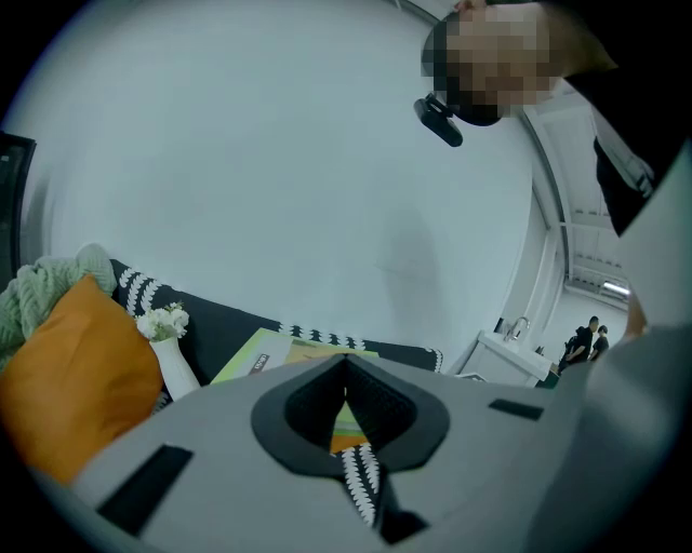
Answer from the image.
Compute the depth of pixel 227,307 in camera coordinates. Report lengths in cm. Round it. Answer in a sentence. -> It's 44 cm away.
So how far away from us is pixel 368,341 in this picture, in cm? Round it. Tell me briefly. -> 60 cm from the camera.
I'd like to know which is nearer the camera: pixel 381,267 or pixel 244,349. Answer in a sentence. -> The nearer one is pixel 244,349.
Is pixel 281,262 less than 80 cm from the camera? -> yes
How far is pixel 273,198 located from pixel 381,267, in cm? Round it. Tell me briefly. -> ~42 cm
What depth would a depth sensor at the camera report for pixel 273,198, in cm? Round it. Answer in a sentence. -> The camera is 43 cm from pixel 273,198.
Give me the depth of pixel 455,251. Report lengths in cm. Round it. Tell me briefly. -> Approximately 66 cm.
